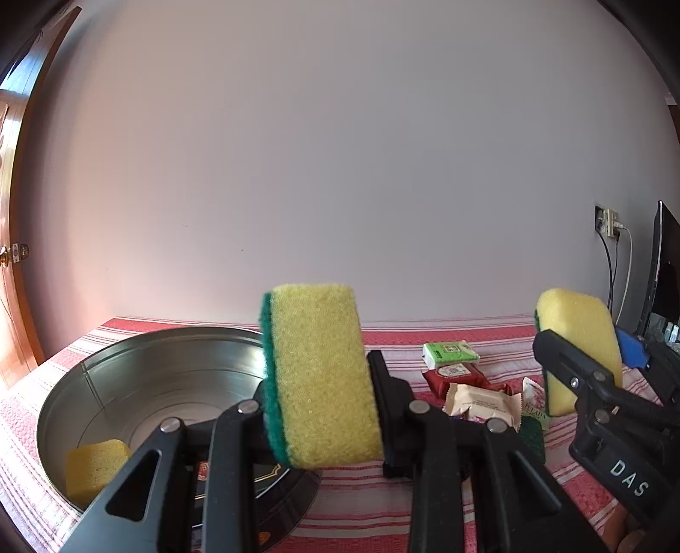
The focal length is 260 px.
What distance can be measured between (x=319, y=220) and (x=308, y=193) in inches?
1.94

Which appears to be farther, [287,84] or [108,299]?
[108,299]

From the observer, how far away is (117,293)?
0.44m

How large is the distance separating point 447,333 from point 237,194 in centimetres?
43.7

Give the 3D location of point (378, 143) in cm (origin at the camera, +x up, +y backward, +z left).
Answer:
(22.8, -40.7, -6.6)

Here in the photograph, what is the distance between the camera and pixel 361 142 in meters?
0.41

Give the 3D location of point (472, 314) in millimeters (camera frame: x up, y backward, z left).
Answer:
(-75, -494, -278)

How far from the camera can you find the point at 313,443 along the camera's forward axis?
0.06m

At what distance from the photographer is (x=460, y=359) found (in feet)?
0.96

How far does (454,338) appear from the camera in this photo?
1.327 ft

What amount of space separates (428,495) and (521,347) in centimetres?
42.6

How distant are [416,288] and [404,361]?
0.560 feet

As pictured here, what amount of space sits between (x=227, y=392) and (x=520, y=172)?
2.108ft

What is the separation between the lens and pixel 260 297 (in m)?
0.46

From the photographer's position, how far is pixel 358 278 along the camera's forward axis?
0.46 m

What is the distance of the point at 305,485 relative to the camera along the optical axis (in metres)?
0.12

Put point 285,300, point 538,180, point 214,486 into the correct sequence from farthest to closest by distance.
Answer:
point 538,180, point 285,300, point 214,486

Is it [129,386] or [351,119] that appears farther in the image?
[351,119]

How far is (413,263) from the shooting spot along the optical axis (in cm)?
46.1

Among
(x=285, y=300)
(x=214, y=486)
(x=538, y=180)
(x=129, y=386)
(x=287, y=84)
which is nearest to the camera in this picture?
(x=214, y=486)

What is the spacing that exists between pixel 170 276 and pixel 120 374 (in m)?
0.27

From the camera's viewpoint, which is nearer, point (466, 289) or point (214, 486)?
point (214, 486)

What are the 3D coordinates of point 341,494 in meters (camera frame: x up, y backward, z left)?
(-0.159, -0.143, -0.002)
